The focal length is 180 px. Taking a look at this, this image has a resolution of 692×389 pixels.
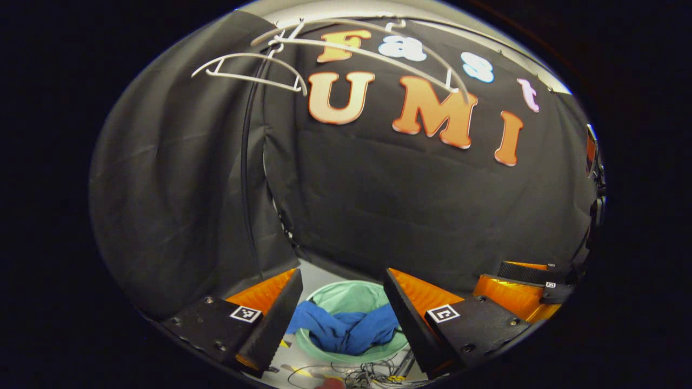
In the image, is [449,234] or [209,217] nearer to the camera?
[209,217]

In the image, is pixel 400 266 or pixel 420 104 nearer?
pixel 420 104

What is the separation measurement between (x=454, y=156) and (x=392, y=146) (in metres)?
0.268

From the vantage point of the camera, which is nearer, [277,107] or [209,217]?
[209,217]

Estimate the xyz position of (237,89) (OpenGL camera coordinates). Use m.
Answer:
(-0.493, 0.555, -0.517)

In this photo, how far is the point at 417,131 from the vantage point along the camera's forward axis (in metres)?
0.594

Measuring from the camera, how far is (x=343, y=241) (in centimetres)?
85.7

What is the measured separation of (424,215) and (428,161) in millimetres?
264

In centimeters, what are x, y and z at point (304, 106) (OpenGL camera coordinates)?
(-18.7, 47.2, -67.4)

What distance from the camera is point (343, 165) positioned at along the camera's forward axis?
726mm

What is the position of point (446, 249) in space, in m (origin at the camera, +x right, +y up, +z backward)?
(0.510, -0.300, -0.728)

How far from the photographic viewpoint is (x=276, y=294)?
0.089 metres

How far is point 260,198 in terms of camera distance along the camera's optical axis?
752 mm

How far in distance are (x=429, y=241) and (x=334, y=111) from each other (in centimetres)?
80.3

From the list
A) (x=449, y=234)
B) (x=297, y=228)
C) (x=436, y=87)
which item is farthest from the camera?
(x=297, y=228)

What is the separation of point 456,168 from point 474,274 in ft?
2.561

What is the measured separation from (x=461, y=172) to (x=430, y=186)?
162mm

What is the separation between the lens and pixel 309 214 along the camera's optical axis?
855 mm

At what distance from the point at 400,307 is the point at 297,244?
0.932m

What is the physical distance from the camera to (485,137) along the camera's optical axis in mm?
507

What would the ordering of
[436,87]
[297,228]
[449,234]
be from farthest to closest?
[297,228]
[449,234]
[436,87]

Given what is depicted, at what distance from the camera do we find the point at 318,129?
70.0 cm

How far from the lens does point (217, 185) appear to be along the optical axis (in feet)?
1.831
